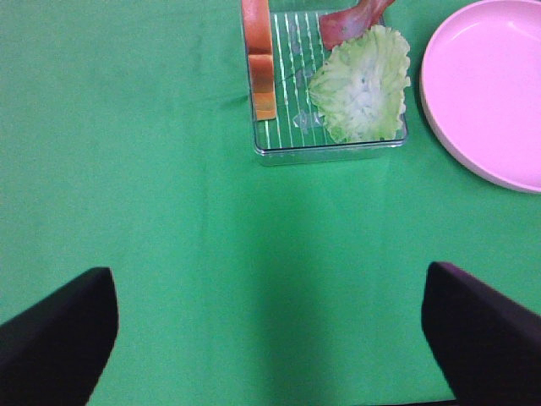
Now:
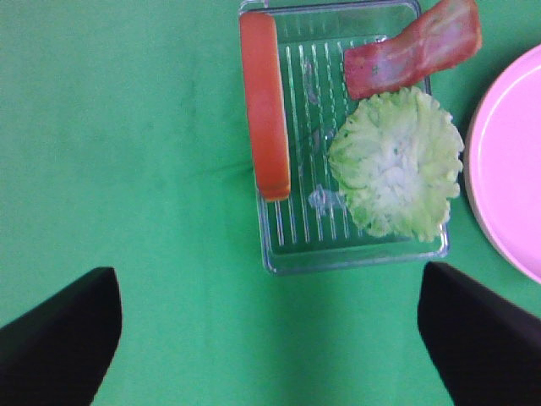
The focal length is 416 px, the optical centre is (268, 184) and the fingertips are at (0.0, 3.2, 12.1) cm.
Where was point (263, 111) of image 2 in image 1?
out of view
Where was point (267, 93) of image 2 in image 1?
out of view
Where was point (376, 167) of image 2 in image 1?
[348, 95]
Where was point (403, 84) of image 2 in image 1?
[365, 31]
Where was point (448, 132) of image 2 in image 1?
[398, 43]
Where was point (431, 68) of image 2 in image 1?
[383, 6]
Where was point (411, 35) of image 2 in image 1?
out of view
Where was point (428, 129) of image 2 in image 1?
[385, 51]
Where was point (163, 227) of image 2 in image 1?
[170, 141]
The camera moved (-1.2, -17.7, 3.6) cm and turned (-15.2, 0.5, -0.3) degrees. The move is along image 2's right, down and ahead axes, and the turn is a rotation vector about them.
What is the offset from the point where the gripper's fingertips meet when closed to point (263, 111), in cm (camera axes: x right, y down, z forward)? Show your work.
In image 1: out of view, so can't triangulate
Estimated depth: about 21.8 cm
Right of the camera = (x - centre x) * depth / focal length = (263 - 268) * 21.8 / 416 = -0.3 cm
Down from the camera = (y - centre y) * depth / focal length = (111 - 184) * 21.8 / 416 = -3.8 cm
From the fingertips = (right, down, depth) - fingertips = (-0.3, -3.8, 21.8) - (0.0, 3.2, 12.1) = (-0.3, -7.0, 9.7) cm
Would closing now pinch that exact spot? no
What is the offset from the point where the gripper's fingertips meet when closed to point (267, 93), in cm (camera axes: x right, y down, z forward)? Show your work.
In image 1: out of view, so can't triangulate
Estimated depth: about 21.8 cm
Right of the camera = (x - centre x) * depth / focal length = (267 - 268) * 21.8 / 416 = -0.1 cm
Down from the camera = (y - centre y) * depth / focal length = (93 - 184) * 21.8 / 416 = -4.8 cm
From the fingertips = (right, down, depth) - fingertips = (-0.1, -4.8, 21.8) - (0.0, 3.2, 12.1) = (-0.1, -8.0, 9.7) cm
Would closing now pinch that exact spot? no
